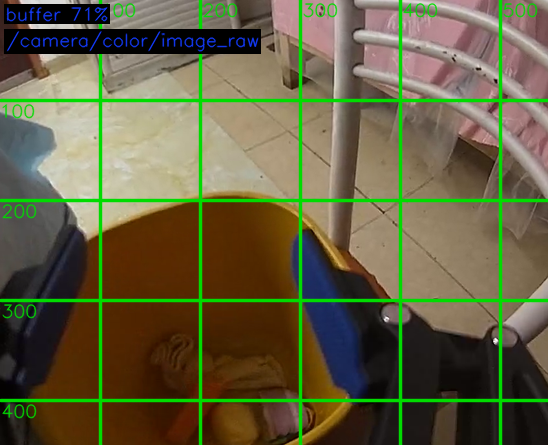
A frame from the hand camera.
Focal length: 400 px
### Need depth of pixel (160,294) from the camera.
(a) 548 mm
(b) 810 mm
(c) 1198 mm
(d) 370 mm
(d) 370 mm

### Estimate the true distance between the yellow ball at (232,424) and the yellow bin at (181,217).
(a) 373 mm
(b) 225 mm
(b) 225 mm

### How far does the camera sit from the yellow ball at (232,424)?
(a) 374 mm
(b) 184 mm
(a) 374 mm

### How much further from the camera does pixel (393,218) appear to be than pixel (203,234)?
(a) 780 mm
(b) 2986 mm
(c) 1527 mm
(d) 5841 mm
(a) 780 mm

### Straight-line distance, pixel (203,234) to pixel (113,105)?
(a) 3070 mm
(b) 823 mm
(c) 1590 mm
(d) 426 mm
(c) 1590 mm

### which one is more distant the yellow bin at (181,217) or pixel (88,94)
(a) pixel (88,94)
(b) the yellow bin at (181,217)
(a) pixel (88,94)

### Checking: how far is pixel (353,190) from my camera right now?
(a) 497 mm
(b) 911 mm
(a) 497 mm

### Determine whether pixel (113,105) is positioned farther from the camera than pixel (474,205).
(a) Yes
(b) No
(a) Yes

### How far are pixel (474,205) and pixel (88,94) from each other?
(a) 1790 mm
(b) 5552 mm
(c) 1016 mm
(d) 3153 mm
(a) 1790 mm

